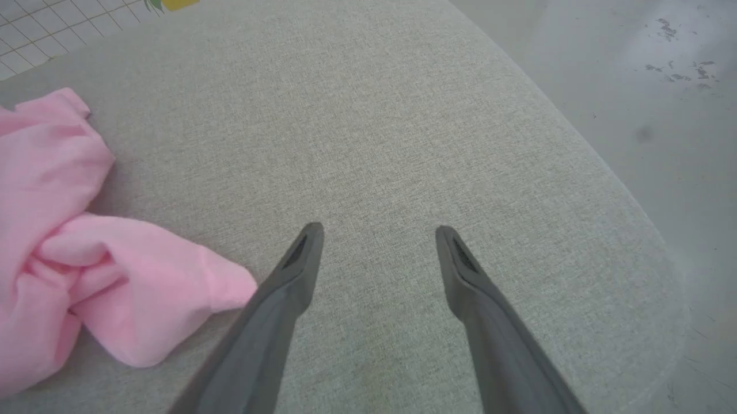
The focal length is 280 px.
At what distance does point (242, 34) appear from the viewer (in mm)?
248

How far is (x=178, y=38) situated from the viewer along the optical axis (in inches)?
9.92

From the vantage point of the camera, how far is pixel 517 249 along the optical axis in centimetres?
15.2

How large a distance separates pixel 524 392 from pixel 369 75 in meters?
0.211

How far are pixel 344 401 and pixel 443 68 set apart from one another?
0.222 m

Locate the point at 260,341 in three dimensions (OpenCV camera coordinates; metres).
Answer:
(-0.024, 0.030, 0.062)

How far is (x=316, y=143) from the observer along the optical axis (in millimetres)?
184

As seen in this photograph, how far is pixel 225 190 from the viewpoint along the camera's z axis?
6.68 inches

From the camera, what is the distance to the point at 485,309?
0.073 meters

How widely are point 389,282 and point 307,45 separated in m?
0.203

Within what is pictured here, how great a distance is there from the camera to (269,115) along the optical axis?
0.646ft

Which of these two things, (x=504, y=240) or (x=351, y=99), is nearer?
(x=504, y=240)

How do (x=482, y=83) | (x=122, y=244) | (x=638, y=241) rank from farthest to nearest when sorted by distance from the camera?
(x=482, y=83)
(x=638, y=241)
(x=122, y=244)

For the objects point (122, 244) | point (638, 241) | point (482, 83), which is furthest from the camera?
point (482, 83)

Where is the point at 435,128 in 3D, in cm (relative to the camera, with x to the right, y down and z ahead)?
(4.5, -5.1, 18.9)

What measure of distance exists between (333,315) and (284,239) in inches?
1.90

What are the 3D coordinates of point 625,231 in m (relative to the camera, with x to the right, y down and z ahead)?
(0.145, 0.014, 0.157)

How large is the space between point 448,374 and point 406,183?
0.329ft

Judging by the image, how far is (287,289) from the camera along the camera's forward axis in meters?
0.077

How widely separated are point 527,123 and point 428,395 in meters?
0.173

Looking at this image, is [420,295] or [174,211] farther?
[174,211]

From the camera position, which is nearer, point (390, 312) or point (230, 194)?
point (390, 312)

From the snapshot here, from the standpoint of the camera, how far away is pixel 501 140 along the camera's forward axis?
18.3 centimetres
